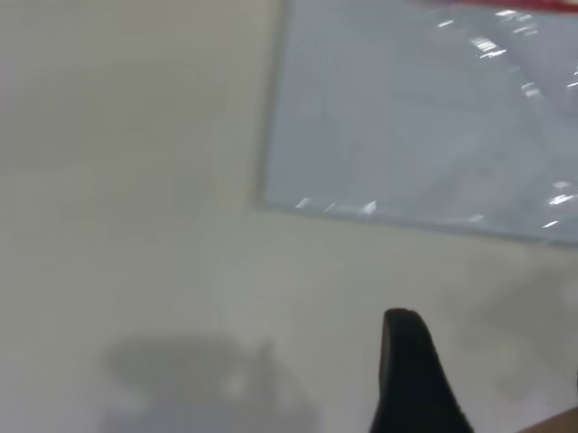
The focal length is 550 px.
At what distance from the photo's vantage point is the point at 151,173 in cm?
46.5

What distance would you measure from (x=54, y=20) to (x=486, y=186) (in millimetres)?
405

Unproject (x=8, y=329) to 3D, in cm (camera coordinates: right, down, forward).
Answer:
(-21.6, 8.1, 42.2)

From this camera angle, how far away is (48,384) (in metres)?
0.419

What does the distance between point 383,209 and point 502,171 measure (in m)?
0.118

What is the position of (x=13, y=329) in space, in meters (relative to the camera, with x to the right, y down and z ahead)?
(-0.213, 0.081, 0.423)

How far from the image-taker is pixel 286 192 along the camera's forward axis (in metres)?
0.477

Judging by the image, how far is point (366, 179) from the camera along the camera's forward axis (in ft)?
1.599

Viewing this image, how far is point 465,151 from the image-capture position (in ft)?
1.663

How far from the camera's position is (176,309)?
17.56 inches

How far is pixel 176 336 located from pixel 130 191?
0.412 feet

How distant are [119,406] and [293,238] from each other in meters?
0.189

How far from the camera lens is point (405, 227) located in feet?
1.602

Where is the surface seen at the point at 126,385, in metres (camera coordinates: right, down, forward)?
(-0.129, 0.125, 0.429)

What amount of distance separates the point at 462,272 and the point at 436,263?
25 millimetres

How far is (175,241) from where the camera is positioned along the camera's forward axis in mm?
457

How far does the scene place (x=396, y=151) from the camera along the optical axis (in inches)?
19.55

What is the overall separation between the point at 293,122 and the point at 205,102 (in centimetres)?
7.9
